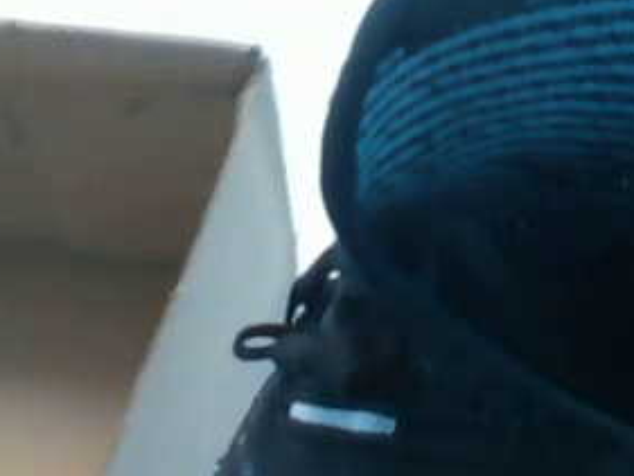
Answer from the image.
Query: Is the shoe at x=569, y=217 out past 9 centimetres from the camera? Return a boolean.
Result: true
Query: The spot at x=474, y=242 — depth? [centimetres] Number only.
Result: 15.5
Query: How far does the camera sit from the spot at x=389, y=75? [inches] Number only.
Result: 5.6
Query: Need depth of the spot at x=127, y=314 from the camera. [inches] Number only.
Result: 21.3
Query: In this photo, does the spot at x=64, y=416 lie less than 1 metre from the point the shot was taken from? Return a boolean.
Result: true
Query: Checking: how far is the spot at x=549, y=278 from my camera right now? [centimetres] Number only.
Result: 16.2
